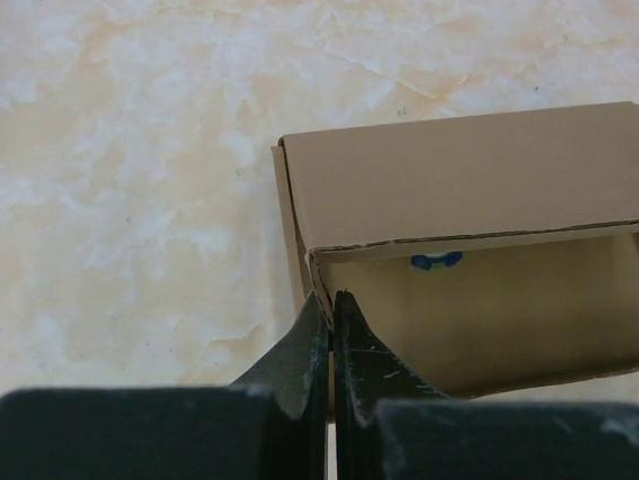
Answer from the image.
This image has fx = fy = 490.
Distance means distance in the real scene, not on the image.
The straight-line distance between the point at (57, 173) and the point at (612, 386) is 12.2 inches.
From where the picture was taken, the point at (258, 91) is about 11.2 inches away.
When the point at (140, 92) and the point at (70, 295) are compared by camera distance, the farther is the point at (140, 92).
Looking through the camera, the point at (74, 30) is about 11.5 inches away.
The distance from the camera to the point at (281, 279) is 9.9 inches.
